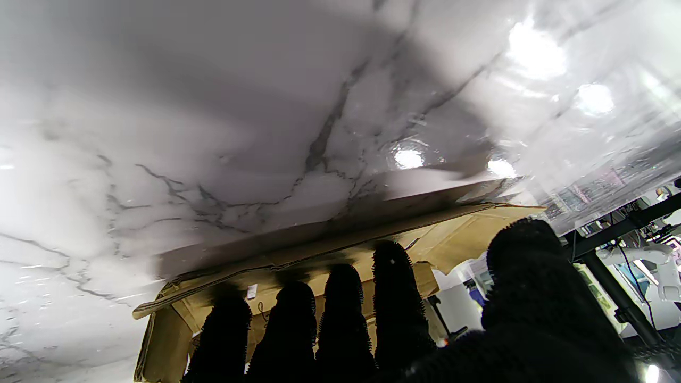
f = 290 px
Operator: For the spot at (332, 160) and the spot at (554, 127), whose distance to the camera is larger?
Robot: spot at (554, 127)
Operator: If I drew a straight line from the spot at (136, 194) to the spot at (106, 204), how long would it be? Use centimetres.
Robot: 0.7
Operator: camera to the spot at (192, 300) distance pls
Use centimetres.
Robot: 10.4
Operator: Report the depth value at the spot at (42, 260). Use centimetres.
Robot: 7.3
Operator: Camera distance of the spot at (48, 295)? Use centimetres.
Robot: 8.8
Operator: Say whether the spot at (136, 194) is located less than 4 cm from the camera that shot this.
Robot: no
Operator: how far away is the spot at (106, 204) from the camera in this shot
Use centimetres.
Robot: 6.4
